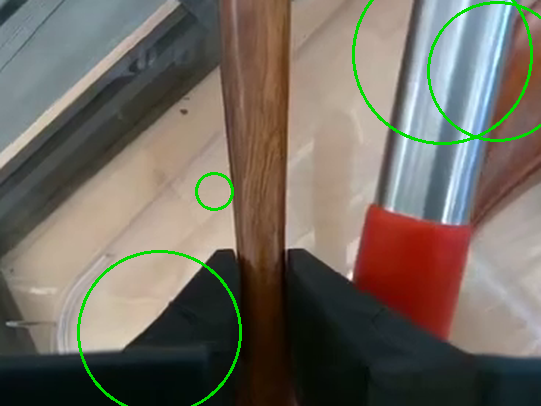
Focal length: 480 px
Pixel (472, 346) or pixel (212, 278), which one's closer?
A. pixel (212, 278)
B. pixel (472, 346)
A
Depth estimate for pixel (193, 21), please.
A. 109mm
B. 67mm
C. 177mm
C
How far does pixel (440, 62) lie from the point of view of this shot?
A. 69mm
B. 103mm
B
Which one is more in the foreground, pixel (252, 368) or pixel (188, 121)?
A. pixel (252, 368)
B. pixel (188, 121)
A
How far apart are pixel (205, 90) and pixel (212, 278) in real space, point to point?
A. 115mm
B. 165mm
A
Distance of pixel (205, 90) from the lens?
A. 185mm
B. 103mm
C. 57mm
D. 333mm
A
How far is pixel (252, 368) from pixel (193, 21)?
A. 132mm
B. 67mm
A
